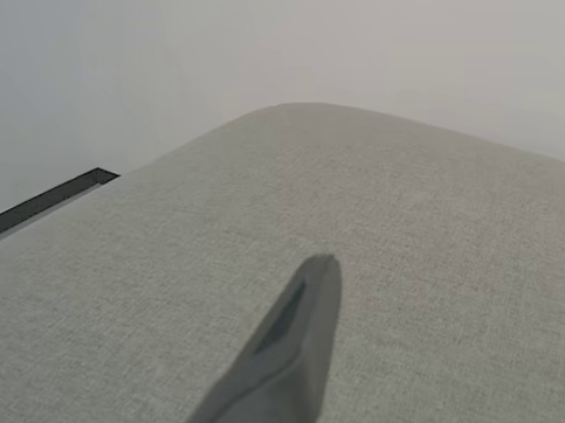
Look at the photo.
which is deeper the surface at <228, 203> or the surface at <559, 236>
Use a full sentence.
=> Between the surface at <228, 203> and the surface at <559, 236>, the object deeper in the scene is the surface at <228, 203>.
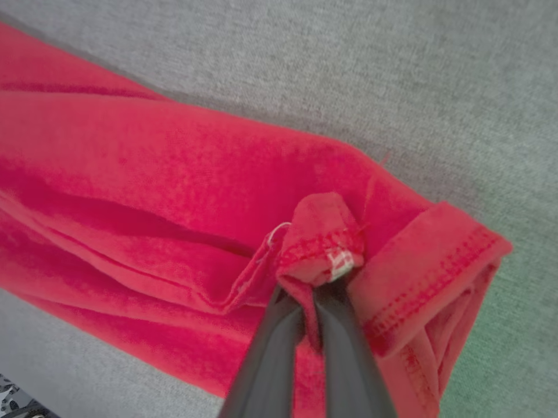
which is deeper the surface at <17, 305> or the surface at <90, 323>
Use a full sentence.
=> Between the surface at <17, 305> and the surface at <90, 323>, the object deeper in the scene is the surface at <17, 305>.
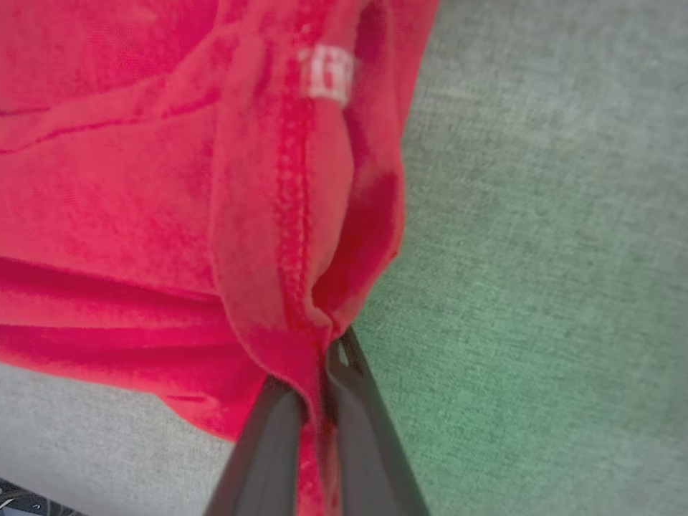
which is deeper the surface at <493, 122> or the surface at <75, 408>
Use a full sentence.
=> Between the surface at <493, 122> and the surface at <75, 408>, the object deeper in the scene is the surface at <75, 408>.
